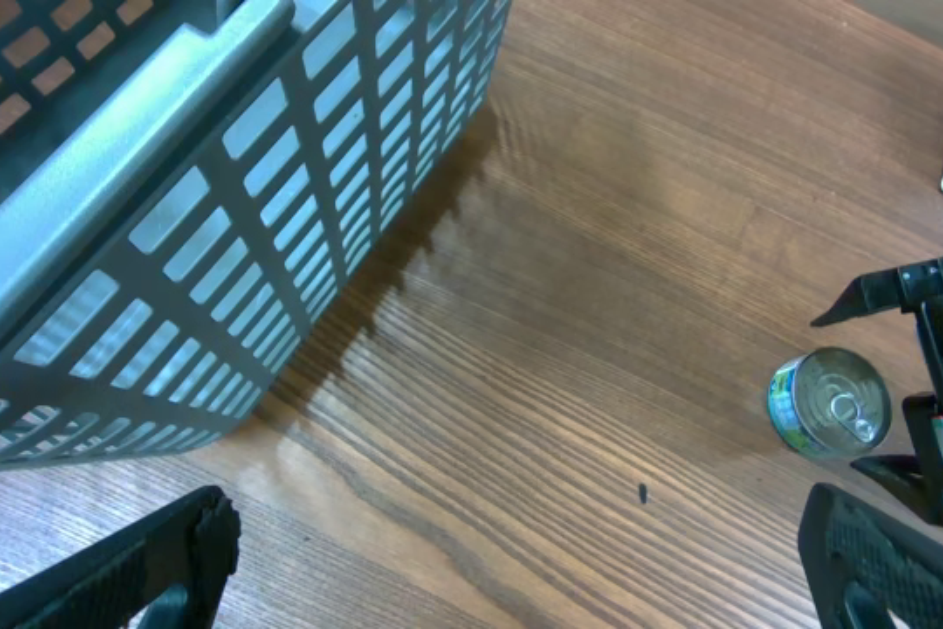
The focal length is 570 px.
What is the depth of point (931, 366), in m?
0.288
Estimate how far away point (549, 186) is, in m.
0.448
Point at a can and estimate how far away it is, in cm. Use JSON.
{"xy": [826, 392], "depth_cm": 37.2}
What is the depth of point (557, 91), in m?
0.480
